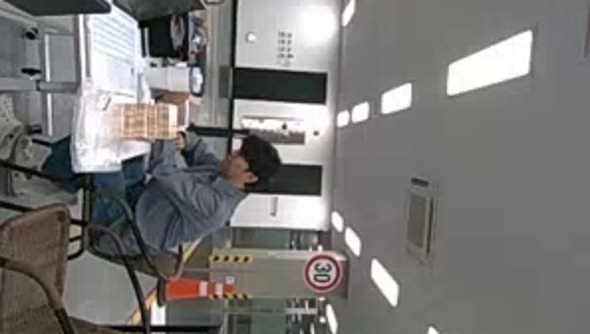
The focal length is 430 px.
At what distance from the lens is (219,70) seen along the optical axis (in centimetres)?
802.7

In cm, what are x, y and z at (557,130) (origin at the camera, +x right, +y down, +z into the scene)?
(145.8, -20.6, 229.0)

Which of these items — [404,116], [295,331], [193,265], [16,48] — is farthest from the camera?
[295,331]

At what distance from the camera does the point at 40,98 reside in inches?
88.18

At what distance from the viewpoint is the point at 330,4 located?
8060mm

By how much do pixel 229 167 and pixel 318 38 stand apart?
6702 millimetres

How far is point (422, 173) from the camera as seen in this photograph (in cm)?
437.5

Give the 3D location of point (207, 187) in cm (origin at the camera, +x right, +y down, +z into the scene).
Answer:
(-36.2, 9.0, 184.2)

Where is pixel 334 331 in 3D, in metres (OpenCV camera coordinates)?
(0.801, 3.288, 8.451)

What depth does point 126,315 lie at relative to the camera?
373.3 cm

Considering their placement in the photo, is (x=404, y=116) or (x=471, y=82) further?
(x=404, y=116)

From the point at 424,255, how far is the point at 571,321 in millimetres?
2142

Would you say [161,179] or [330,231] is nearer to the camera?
[161,179]

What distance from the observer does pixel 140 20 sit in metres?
1.52

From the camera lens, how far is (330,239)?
876.5 centimetres

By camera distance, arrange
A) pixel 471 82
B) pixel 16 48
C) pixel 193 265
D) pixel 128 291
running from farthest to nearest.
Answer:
pixel 193 265 > pixel 128 291 > pixel 471 82 > pixel 16 48

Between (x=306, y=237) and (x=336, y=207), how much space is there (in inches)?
33.78

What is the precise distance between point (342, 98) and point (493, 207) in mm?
5600

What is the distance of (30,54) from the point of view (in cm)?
216.7

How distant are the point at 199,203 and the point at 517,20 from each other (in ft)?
7.66

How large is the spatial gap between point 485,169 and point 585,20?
1234mm

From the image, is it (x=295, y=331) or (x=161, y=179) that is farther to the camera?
(x=295, y=331)

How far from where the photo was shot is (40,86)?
1216 mm
